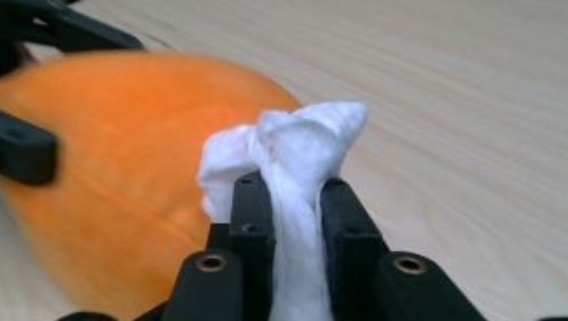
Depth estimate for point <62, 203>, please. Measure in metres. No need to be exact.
Around 0.12 m
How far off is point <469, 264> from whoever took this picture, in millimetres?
Around 183 mm
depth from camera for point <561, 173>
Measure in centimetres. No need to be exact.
Around 22 cm
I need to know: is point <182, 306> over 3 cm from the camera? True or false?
True
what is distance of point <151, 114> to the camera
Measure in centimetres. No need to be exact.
Around 11 cm
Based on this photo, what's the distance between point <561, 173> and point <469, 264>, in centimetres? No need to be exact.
Around 9 cm
